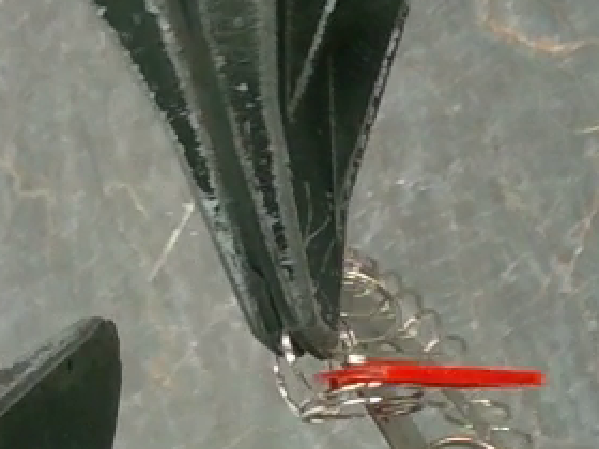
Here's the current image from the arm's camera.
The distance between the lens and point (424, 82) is 64.3 cm.
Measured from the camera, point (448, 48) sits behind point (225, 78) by 50.1 cm.
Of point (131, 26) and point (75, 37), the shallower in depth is point (131, 26).
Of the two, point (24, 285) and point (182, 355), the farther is point (24, 285).
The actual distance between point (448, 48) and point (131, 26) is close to 52.5 cm.
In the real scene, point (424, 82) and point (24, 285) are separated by 38.1 cm, point to point.
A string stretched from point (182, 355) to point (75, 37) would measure 38.4 cm.
